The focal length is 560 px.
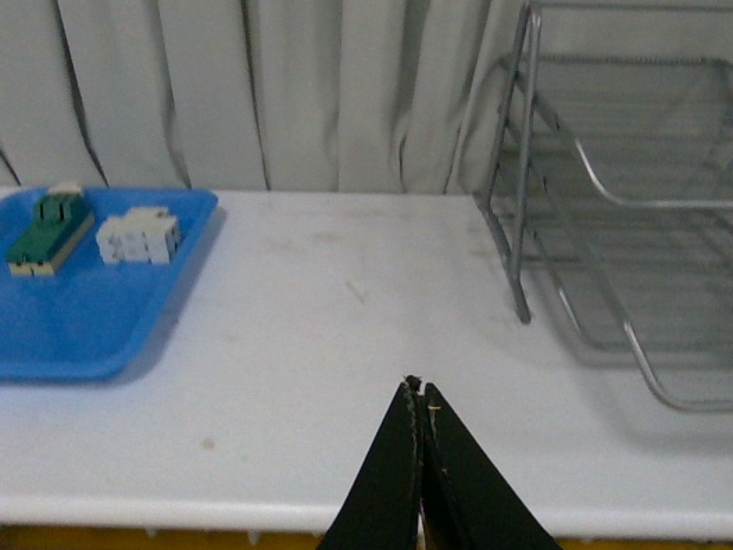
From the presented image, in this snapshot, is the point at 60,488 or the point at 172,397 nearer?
the point at 60,488

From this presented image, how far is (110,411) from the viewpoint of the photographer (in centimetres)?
42.3

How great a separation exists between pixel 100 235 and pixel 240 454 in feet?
1.047

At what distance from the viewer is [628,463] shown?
0.396 metres

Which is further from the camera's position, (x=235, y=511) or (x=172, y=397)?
(x=172, y=397)

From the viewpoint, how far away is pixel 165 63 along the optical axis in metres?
0.634

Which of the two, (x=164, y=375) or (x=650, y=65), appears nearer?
(x=164, y=375)

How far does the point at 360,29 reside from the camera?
0.601 metres

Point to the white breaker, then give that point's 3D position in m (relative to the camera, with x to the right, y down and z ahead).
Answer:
[139,236], at (-0.240, -0.040, 0.580)

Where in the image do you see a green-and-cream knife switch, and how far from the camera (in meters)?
[49,228], 0.601 meters

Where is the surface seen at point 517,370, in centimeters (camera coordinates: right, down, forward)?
(12.8, 8.1, 47.4)

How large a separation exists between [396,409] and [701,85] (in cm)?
72.1

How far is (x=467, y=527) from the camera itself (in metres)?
0.067

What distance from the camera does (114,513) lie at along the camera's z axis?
0.353m

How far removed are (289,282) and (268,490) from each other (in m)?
0.247

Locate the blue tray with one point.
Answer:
(56, 327)

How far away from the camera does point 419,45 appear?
623 mm

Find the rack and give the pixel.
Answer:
[515,202]

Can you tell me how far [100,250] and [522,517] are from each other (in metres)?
0.605

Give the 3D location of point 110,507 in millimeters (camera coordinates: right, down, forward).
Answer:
(-165, 150, 355)

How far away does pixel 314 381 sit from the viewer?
45.8 centimetres
